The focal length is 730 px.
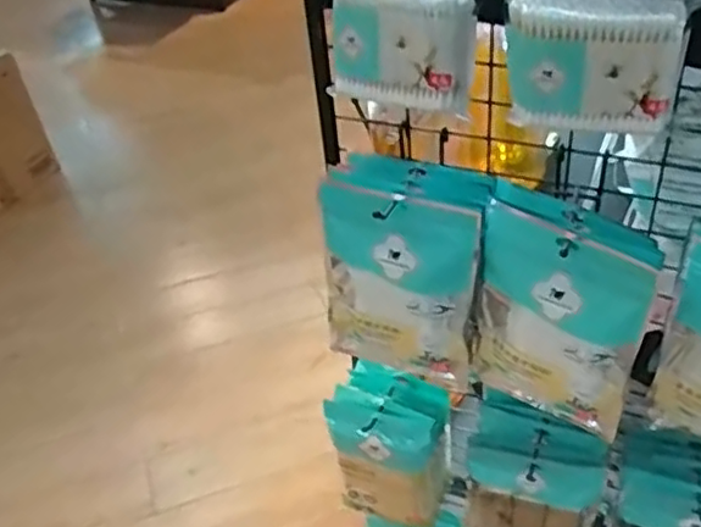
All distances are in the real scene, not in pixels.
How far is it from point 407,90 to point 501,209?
0.349 feet

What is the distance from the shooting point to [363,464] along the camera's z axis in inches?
28.89

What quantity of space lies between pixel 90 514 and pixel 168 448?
0.212 m

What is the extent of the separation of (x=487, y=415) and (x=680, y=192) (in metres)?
0.279

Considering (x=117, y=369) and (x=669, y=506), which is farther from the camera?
(x=117, y=369)

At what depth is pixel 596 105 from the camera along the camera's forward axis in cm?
44.0

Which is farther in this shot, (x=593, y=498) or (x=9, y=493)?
(x=9, y=493)

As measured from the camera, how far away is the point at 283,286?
2196 mm

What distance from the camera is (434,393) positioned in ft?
2.456

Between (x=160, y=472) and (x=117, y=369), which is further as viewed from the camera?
(x=117, y=369)

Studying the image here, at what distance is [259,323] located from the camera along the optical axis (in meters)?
2.124

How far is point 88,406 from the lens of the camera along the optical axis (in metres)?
1.902

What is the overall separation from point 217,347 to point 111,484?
54.1cm

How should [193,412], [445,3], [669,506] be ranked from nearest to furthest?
[445,3], [669,506], [193,412]

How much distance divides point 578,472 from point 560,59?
373 millimetres

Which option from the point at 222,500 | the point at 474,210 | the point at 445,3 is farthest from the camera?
the point at 222,500

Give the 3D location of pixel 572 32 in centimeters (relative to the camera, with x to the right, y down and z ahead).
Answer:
(12.7, -13.2, 41.8)

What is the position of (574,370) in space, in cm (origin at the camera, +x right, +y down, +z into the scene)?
(16.7, 7.9, 53.0)

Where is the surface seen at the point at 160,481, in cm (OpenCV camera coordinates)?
(-41.5, 47.9, 164.0)

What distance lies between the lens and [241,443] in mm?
1691

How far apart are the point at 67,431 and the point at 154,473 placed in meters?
0.321

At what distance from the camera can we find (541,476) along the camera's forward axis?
0.642 meters

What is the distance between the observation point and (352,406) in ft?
2.350
